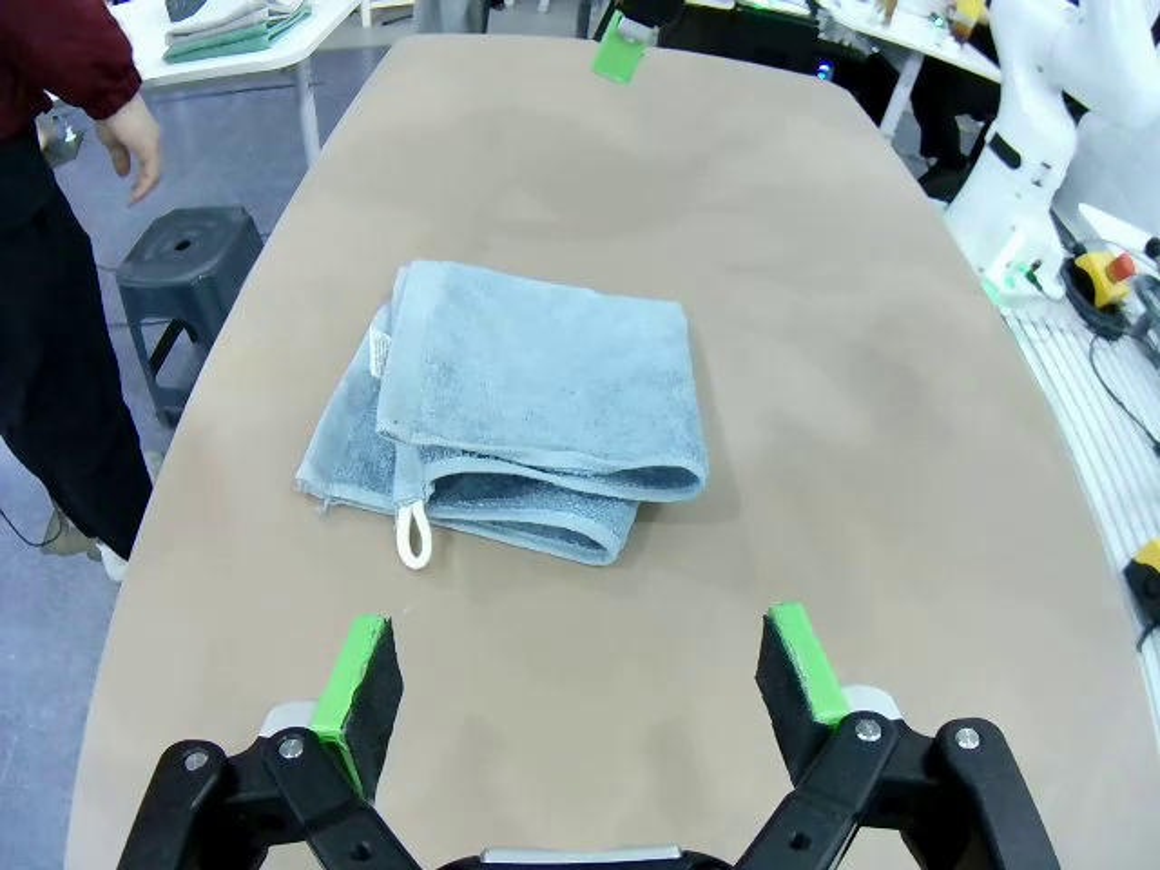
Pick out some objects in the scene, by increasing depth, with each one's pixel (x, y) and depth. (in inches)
light blue towel: [531, 414]; 13.2 in
folded green towel: [260, 37]; 26.7 in
gray plastic stool: [189, 267]; 42.9 in

